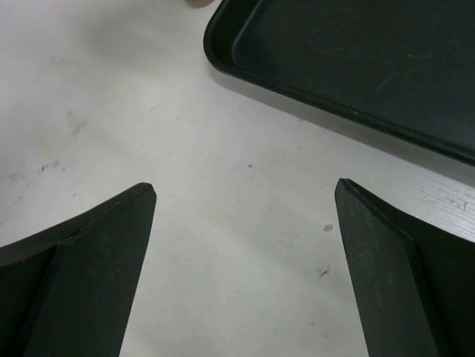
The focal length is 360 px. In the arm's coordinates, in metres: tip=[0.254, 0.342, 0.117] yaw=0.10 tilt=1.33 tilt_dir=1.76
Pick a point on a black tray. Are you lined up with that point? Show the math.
Black tray: pixel (405, 29)
Going straight down, the gripper lands at: (301, 231)
Offset right in the image ≈ 0.087 m
Offset up in the image ≈ 0.135 m
Image right, in the arm's axes = (cos(yaw), sin(yaw)) = (cos(0.10), sin(0.10)) = (0.995, 0.100)
Image up, in the arm's axes = (-sin(yaw), cos(yaw)) = (-0.100, 0.995)
Move = offset right × image right + offset up × image up = 0.087 × (0.995, 0.100) + 0.135 × (-0.100, 0.995) = (0.073, 0.143) m
Goal = tip + move = (0.254, 0.342) + (0.073, 0.143) = (0.327, 0.485) m
Distance to move = √(0.073² + 0.143²) = 0.161 m
Lined up (within 0.02 m)? 0.161 ≥ 0.02, so no
